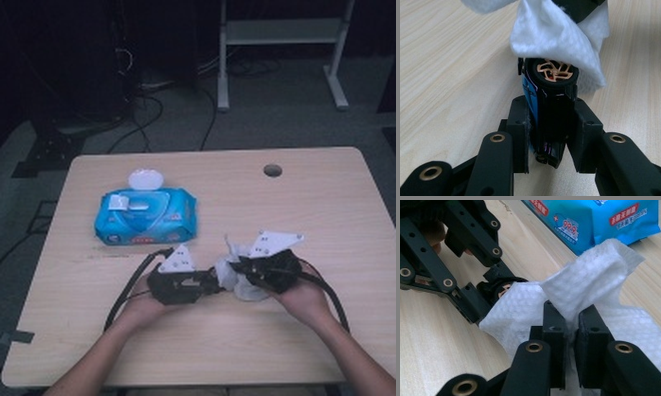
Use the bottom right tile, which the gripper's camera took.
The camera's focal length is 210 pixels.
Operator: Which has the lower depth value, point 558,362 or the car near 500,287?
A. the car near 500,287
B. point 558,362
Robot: B
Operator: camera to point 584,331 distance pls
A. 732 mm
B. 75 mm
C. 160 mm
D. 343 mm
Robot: B
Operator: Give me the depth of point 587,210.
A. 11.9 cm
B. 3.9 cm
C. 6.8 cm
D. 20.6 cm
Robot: D
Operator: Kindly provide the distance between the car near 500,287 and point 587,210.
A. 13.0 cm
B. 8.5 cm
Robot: A
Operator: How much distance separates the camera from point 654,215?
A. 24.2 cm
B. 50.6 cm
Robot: A
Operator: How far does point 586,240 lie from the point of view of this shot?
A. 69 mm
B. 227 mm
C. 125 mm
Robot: B
